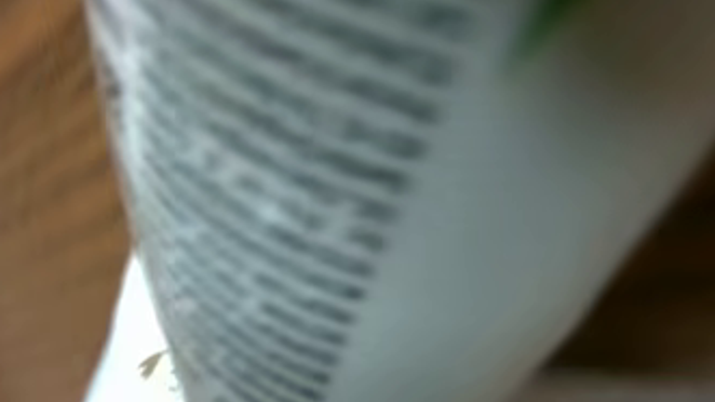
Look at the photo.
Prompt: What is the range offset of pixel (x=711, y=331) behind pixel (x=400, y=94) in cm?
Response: About 2.9 centimeters

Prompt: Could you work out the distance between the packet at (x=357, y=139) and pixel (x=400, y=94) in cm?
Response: About 0.5 centimeters

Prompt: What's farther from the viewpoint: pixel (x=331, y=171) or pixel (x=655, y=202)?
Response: Pixel (x=655, y=202)

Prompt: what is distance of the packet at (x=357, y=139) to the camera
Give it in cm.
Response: About 5.9 centimeters

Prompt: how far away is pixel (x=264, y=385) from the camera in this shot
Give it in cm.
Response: About 6.9 centimeters

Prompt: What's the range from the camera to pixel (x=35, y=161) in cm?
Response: About 13.0 centimeters

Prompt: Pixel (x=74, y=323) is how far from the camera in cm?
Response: About 14.4 centimeters

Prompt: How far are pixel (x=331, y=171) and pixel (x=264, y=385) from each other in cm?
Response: About 2.4 centimeters

